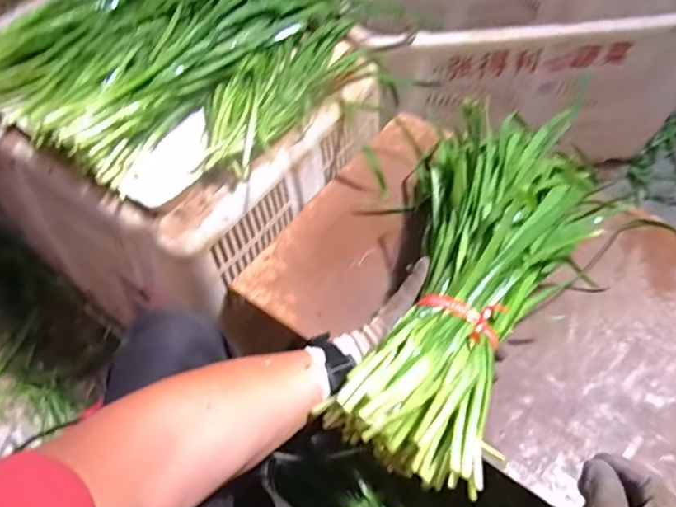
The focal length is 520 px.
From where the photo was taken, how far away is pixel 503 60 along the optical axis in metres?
0.812

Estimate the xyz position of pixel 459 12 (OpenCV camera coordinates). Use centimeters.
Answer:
(28.9, -57.5, 121.4)

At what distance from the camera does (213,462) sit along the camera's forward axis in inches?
14.30

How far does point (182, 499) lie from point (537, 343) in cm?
37.3

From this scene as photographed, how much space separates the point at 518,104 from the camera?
2.936ft

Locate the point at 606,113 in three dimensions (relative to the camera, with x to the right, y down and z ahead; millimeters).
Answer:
(476, -251, 924)

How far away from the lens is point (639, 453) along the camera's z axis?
1.609 feet

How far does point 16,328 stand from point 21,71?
0.459 metres

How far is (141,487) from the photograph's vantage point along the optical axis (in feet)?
1.024

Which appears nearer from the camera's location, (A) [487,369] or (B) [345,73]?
(A) [487,369]

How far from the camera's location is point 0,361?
851mm

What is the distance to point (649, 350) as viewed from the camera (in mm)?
551

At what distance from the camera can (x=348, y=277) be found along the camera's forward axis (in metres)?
0.602

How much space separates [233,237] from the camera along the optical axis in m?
0.575

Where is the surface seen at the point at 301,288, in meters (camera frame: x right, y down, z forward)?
(-0.043, 0.038, 0.594)

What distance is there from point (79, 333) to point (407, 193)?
589 millimetres

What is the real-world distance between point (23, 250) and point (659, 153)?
1.270 metres

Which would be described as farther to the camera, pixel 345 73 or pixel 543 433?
pixel 345 73

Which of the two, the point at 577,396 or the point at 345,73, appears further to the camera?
the point at 345,73

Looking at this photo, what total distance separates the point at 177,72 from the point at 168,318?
0.297 metres

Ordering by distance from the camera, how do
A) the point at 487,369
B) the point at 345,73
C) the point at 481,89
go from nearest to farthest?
the point at 487,369
the point at 345,73
the point at 481,89

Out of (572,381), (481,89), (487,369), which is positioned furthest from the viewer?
(481,89)

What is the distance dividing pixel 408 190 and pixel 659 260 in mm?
301
